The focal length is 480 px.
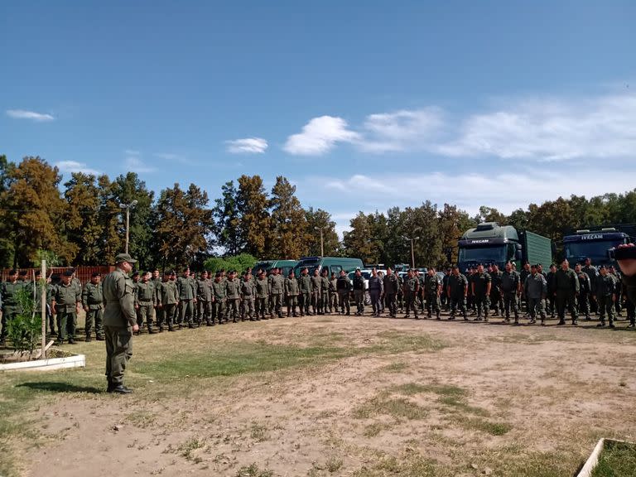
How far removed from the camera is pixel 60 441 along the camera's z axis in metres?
5.12

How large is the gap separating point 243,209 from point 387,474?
4715 cm

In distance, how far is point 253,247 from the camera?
48.5 metres

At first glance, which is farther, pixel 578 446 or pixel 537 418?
pixel 537 418

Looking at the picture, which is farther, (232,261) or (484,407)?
(232,261)

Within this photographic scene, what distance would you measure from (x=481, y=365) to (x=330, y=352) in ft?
10.7

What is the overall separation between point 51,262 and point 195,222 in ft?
128

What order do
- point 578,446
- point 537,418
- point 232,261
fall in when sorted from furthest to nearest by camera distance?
point 232,261, point 537,418, point 578,446

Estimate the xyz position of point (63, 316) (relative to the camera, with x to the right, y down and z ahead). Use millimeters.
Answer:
(-6640, 2041, 12594)

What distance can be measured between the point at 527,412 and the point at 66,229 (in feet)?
165

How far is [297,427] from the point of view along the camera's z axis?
5520 millimetres

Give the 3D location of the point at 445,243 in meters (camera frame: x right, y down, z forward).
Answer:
(14.73, 0.62, 55.97)

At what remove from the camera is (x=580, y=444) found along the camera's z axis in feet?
15.6

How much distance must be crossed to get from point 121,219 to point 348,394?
4868 cm

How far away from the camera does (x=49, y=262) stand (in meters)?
9.81

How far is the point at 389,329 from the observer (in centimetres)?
1428

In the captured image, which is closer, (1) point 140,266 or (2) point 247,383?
(2) point 247,383

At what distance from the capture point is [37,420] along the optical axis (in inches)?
229

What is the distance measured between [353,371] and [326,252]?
50.2m

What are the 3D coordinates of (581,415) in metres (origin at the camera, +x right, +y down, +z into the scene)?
(3.12, 2.09, 5.71)

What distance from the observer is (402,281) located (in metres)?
20.8

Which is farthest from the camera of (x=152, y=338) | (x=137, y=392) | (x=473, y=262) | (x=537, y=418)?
(x=473, y=262)

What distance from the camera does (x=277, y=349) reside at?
445 inches
